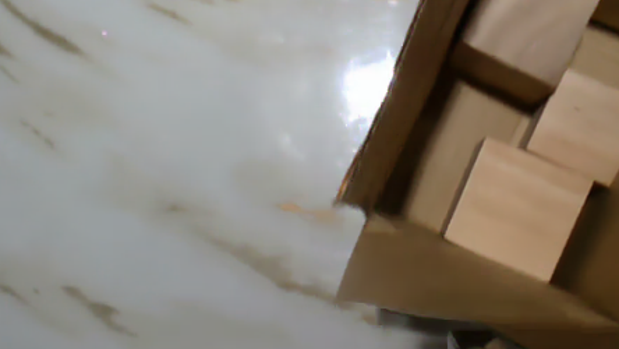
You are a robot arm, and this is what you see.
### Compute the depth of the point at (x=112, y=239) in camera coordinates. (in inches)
It's about 16.6 in away.

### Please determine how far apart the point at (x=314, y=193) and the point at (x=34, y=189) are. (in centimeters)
Looks like 18.3 cm.

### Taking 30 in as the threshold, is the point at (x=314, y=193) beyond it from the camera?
no

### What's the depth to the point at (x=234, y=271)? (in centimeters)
The point at (x=234, y=271) sits about 41.1 cm away.

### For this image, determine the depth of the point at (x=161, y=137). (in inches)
It's roughly 16.6 in from the lens.

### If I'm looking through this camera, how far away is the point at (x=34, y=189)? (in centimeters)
Estimated at 43.1 cm.

